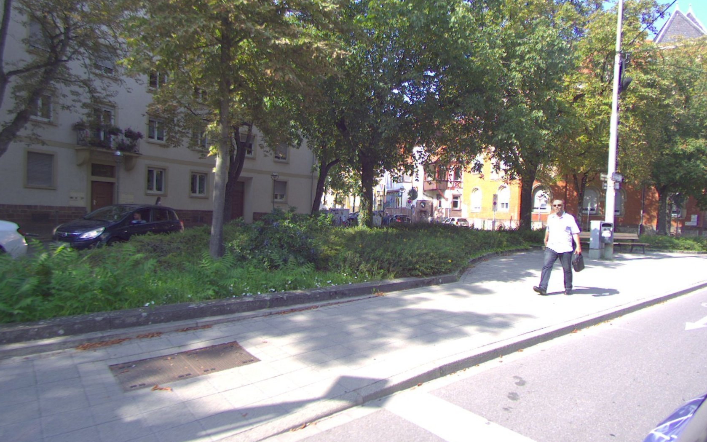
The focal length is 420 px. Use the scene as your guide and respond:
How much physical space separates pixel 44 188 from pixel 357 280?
1933cm

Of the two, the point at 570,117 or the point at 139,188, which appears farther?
the point at 139,188

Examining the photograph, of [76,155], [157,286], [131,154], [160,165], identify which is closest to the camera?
[157,286]

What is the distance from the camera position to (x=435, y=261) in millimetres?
8220

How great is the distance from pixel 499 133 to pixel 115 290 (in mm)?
11010

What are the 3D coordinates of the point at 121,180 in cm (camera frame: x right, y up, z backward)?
(-1308, 220, -2287)

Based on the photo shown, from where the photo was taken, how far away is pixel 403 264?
26.0 ft

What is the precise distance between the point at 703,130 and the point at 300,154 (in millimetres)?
25183

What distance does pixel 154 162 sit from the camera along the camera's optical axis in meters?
24.5

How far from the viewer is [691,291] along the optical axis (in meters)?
9.80

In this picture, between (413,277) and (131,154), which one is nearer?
(413,277)

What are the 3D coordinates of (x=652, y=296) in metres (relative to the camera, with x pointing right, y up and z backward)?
(5.67, -1.38, -8.29)

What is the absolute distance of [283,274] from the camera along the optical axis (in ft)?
20.9

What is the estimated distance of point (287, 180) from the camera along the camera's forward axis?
1278 inches

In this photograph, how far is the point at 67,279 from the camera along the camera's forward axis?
449 cm

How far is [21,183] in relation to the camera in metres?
18.3

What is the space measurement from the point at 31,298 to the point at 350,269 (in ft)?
15.3

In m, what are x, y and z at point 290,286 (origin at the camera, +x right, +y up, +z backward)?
(-0.98, -0.98, -6.44)

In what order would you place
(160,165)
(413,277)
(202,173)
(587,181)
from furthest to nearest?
(587,181), (202,173), (160,165), (413,277)

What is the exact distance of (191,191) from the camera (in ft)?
104

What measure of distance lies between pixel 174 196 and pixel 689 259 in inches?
1018

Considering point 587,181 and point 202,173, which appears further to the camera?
point 587,181

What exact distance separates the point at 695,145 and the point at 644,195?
18786 millimetres
